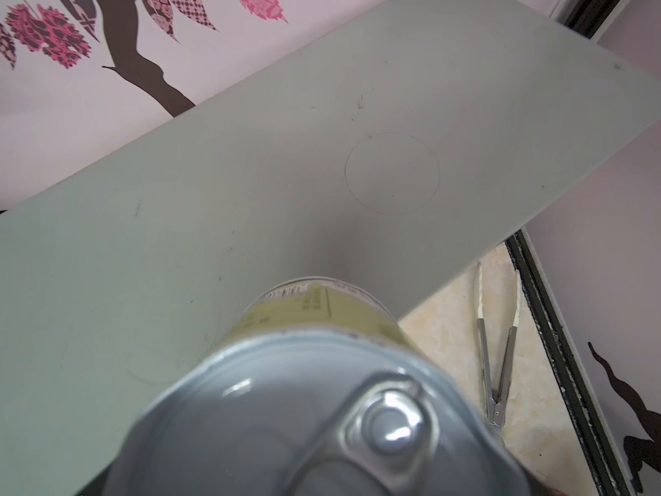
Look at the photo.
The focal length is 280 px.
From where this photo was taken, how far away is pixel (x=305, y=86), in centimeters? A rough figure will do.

21

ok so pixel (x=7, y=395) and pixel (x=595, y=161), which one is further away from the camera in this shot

pixel (x=595, y=161)

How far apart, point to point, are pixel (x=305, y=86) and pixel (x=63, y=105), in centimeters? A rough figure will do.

49

